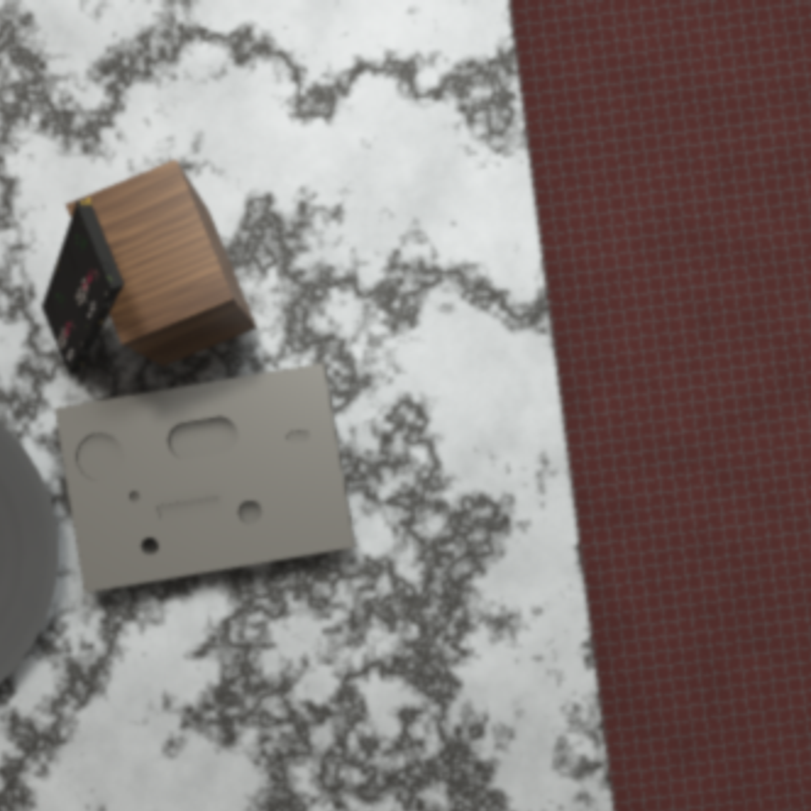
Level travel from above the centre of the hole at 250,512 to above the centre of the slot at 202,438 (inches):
2 in
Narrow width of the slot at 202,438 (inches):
1 in
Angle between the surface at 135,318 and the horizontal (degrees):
0 degrees
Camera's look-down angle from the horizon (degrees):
85 degrees
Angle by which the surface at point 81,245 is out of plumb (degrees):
27 degrees
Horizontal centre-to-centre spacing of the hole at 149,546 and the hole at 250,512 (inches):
3 in
